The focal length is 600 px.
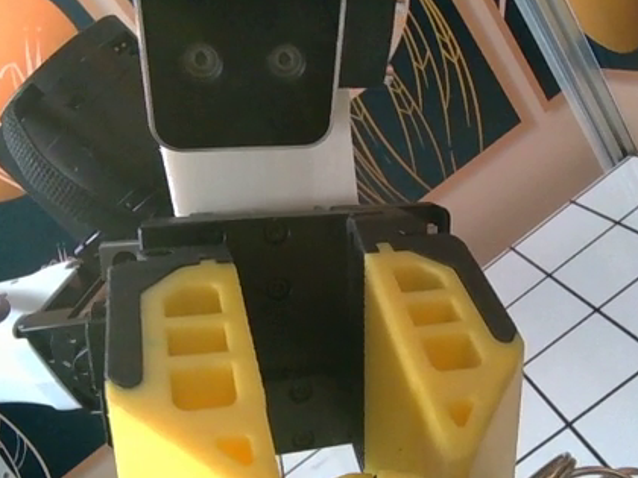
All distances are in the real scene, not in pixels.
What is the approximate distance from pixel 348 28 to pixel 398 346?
7.4 centimetres

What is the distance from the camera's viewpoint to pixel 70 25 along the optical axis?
2.260 ft

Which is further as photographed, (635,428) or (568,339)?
(568,339)

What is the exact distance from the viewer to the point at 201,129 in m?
0.147

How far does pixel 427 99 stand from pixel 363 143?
99mm

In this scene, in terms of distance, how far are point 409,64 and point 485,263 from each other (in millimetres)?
293

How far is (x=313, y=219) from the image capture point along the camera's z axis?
0.501ft

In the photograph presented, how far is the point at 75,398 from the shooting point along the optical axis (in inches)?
10.86

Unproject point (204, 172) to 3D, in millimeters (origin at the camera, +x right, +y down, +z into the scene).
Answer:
(-28, -16, 154)

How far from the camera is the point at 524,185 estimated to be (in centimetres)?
82.2

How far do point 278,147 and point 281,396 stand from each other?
2.63 inches

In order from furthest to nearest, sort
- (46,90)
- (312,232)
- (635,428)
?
(635,428) → (46,90) → (312,232)

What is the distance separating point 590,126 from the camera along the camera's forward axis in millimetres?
801

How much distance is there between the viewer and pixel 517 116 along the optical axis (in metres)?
0.797

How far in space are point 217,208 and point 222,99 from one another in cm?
2.9

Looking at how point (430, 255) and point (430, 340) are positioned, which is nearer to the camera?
point (430, 340)

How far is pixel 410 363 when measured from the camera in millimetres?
111

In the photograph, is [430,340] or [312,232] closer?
[430,340]

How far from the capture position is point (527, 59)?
777 mm

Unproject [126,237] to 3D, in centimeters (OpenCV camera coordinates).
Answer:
(-7.0, 0.0, 22.5)

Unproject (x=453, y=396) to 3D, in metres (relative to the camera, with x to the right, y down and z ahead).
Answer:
(0.024, 0.028, 0.103)

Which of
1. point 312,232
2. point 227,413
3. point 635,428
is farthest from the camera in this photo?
point 635,428

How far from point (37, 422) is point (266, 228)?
0.804 meters
